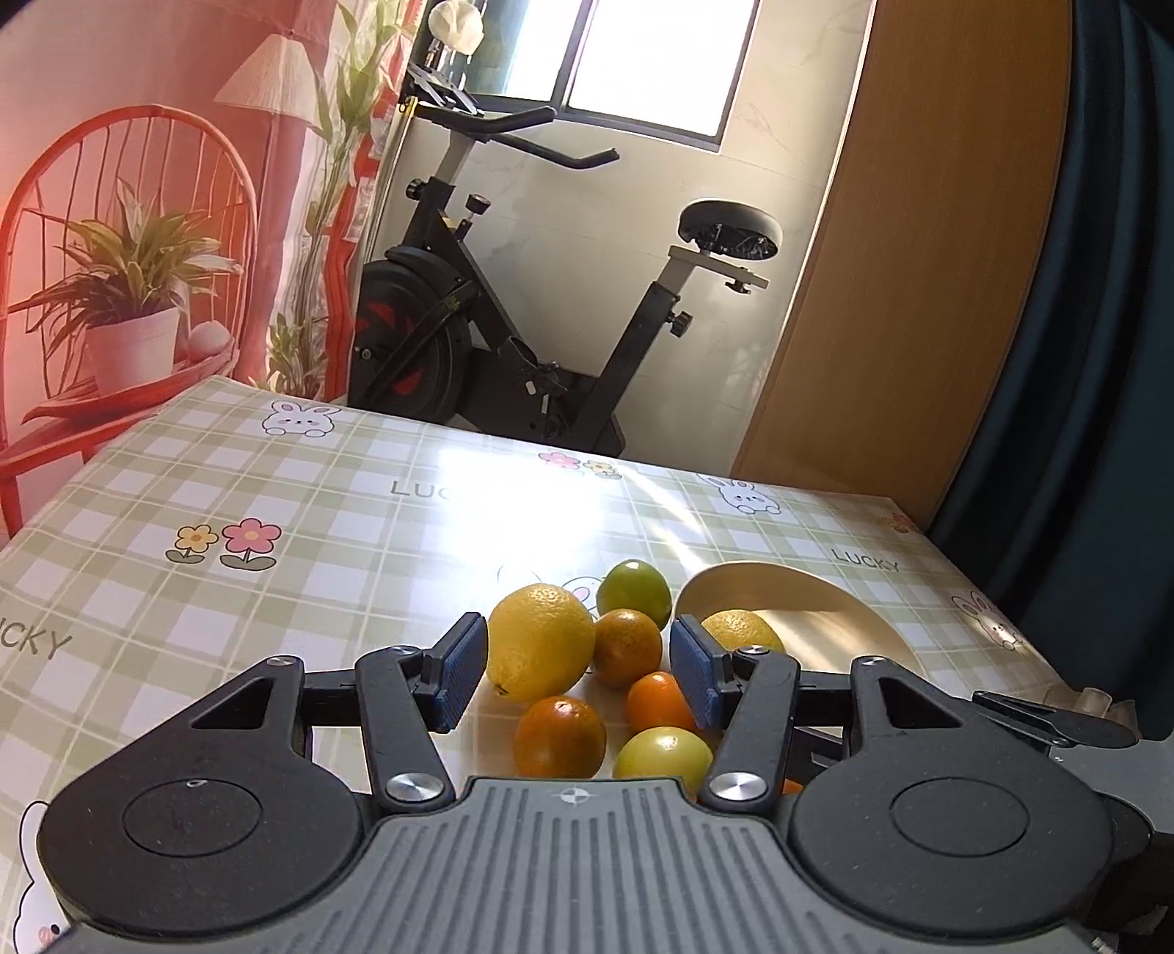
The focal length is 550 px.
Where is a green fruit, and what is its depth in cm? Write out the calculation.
Position in the image: (633, 584)
Edge pixels: (601, 584), (671, 599)
Apparent size = sqrt((671 - 601)^2 + (599 - 584)^2) = 72 px
True size: about 4.3 cm
Depth = focal length * true size / apparent size = 550 * 4.3 / 72 = 32.8 cm
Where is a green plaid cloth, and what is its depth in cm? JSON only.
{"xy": [405, 525], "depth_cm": 36.9}
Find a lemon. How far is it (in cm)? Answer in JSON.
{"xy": [540, 630], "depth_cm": 24.5}
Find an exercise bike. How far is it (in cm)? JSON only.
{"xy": [417, 362], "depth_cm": 121.6}
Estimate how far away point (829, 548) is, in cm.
49.7
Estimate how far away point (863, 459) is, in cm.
68.3
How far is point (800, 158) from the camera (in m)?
1.021
